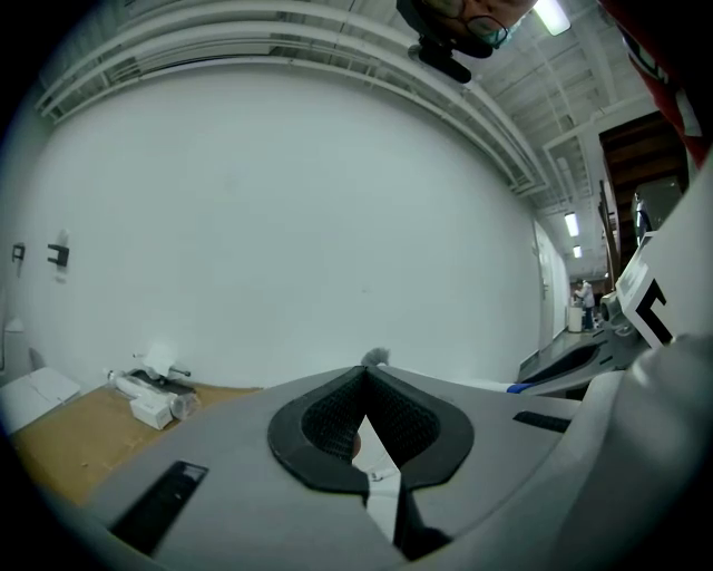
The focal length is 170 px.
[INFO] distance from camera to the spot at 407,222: 78 cm.
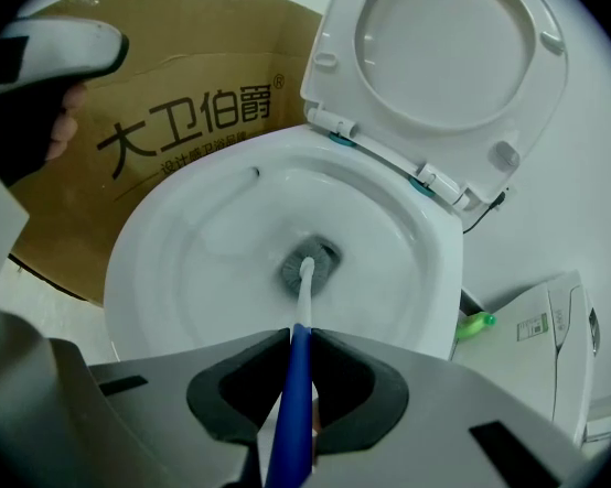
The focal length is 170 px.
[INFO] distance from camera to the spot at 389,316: 19 cm.
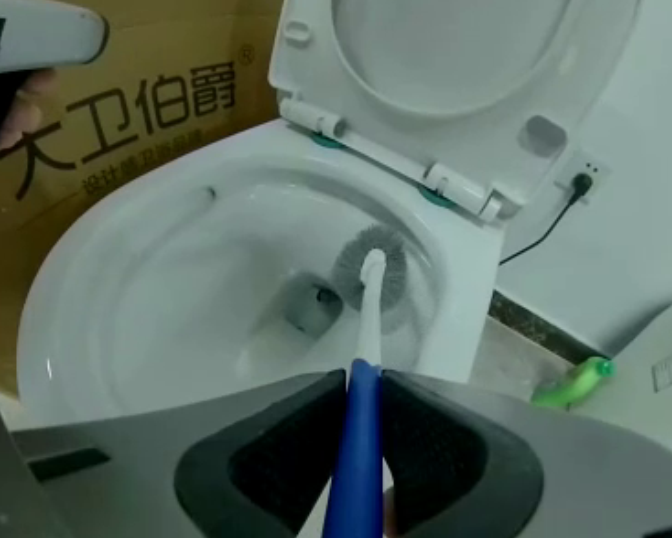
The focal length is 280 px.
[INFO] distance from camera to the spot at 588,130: 32 cm.
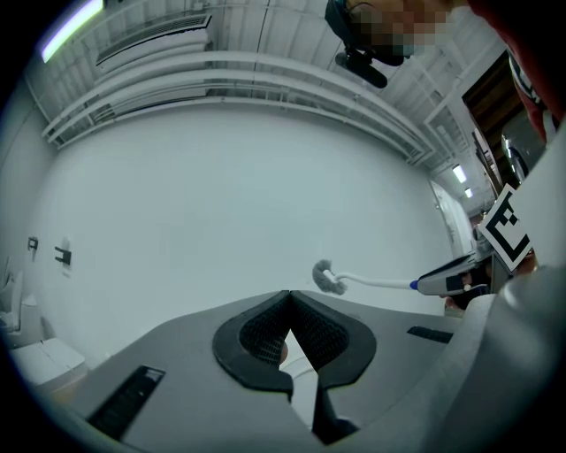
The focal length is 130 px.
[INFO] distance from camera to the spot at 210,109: 90 cm.
